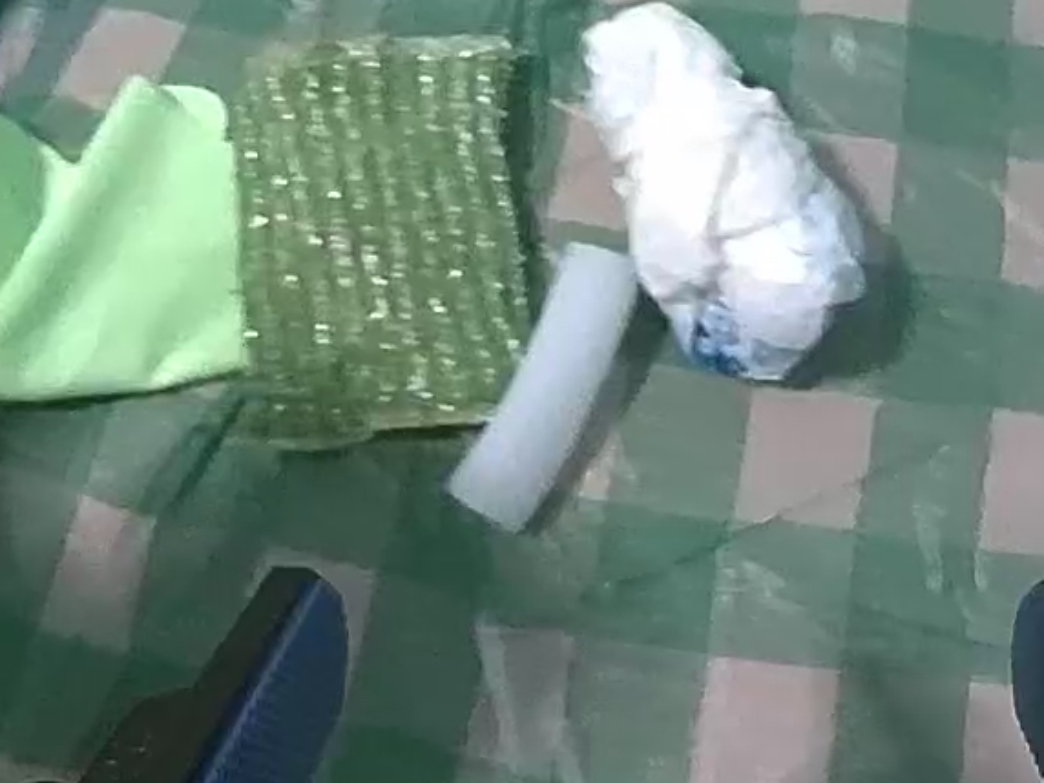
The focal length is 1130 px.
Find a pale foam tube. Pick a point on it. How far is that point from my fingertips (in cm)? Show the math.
Where the fingertips would meet: at (685, 615), depth ≈ 12.9 cm
Pale foam tube: at (544, 411), depth ≈ 25.1 cm
Forward = object depth − fingertip depth = 25.1 − 12.9 = 12.2 cm
Right of the fingertips ≈ -3.1 cm
Down from the fingertips ≈ -1.3 cm
Straight-line distance = √(forward² + right² + down²) = √(12.2² + (-3.1)² + (-1.3)²) = 12.7 cm
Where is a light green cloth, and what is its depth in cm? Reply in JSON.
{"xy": [52, 274], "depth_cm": 25.6}
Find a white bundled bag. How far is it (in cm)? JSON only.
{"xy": [727, 201], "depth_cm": 24.1}
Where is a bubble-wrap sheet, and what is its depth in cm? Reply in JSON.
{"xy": [380, 238], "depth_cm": 26.8}
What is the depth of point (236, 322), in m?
0.27
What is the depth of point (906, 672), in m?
0.24
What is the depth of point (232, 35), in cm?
30.6
